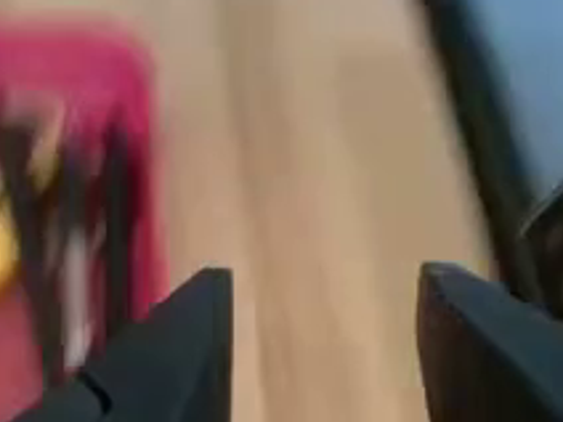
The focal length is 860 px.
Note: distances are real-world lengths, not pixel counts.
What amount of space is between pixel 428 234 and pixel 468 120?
0.062m

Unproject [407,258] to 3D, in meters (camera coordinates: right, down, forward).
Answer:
(0.046, 0.017, 0.328)

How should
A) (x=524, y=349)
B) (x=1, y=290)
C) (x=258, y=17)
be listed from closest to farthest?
(x=524, y=349)
(x=1, y=290)
(x=258, y=17)

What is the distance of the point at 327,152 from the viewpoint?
0.350 metres

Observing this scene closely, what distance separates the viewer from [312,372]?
296 millimetres

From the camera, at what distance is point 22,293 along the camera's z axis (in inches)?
11.31

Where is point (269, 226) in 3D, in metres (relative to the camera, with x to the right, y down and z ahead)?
(-0.005, 0.006, 0.325)

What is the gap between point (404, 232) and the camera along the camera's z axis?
33.5 centimetres

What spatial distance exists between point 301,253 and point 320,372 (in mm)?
47

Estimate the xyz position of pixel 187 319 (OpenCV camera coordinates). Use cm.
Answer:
(-1.0, 1.1, 8.8)

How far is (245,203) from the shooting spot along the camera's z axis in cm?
33.0

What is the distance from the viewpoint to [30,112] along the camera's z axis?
0.320 metres

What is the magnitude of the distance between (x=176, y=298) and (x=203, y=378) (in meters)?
0.018

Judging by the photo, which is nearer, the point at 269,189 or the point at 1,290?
the point at 1,290

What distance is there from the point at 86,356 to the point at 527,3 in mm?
1541

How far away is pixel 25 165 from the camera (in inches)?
11.84

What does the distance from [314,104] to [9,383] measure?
168 mm

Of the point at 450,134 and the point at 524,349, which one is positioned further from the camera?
the point at 450,134

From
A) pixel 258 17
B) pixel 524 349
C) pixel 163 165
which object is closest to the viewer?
pixel 524 349

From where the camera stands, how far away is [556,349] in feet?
0.269

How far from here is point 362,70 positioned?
1.242 feet

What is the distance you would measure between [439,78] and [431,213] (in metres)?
0.074
